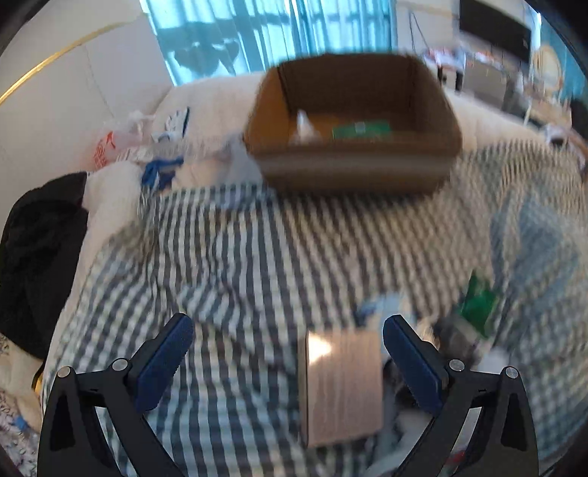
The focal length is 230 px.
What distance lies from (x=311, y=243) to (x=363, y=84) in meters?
0.313

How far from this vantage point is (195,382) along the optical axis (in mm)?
183

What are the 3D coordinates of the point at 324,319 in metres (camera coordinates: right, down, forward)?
(0.030, 0.079, 0.215)

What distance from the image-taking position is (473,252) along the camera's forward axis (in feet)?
0.840

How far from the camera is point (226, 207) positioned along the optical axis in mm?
352

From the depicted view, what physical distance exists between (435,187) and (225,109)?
0.505 metres

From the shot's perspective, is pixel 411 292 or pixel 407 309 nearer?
pixel 407 309

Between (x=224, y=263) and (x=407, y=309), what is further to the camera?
(x=224, y=263)

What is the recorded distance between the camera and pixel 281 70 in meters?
0.333

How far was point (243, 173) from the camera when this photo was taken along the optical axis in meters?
0.402

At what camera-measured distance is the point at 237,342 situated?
0.208m

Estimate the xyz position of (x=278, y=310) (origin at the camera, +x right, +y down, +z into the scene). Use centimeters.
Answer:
(-1.5, 6.9, 21.6)

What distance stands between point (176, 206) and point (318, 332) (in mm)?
304

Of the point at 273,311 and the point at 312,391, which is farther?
the point at 273,311

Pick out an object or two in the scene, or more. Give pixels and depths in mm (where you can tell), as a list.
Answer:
- black garment (36, 256)
- large open carton (353, 158): 247 mm
- small flat cardboard box (342, 384): 159 mm
- green packet (479, 301): 197 mm
- striped cloth (259, 248): 280 mm

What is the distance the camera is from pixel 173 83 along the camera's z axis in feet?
2.384

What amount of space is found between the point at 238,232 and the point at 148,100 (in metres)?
0.734

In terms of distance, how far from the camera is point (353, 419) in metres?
0.144
